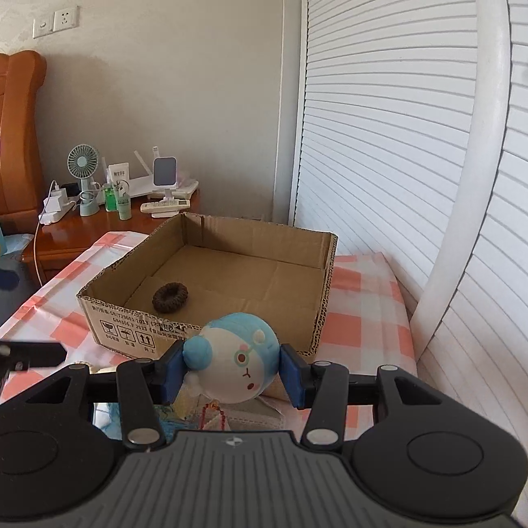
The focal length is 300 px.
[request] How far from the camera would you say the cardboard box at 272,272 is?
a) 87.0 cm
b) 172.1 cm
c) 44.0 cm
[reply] c)
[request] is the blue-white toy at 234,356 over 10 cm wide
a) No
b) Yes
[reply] a)
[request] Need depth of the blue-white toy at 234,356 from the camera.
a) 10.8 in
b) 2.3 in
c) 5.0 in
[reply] c)
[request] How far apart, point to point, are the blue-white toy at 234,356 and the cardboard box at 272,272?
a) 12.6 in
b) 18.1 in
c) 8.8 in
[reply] a)
